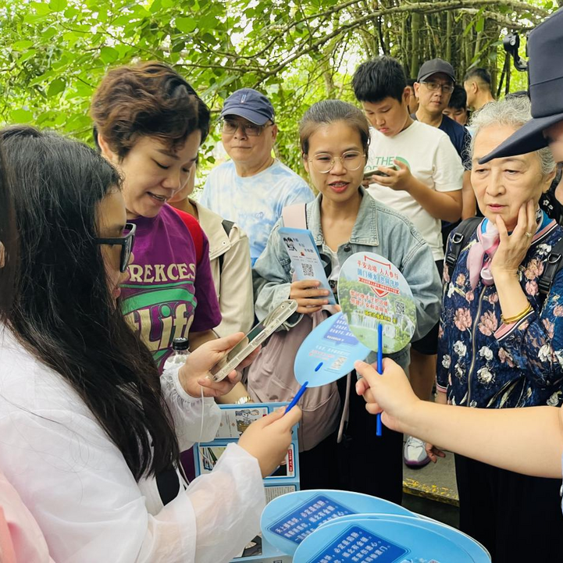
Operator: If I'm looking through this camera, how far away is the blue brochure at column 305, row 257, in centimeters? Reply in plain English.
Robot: From the viewpoint of this photo, the blue brochure at column 305, row 257 is 179.5 centimeters away.
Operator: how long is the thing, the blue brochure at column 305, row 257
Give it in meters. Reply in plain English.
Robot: Lengthwise, the blue brochure at column 305, row 257 comes in at around 0.188 meters.
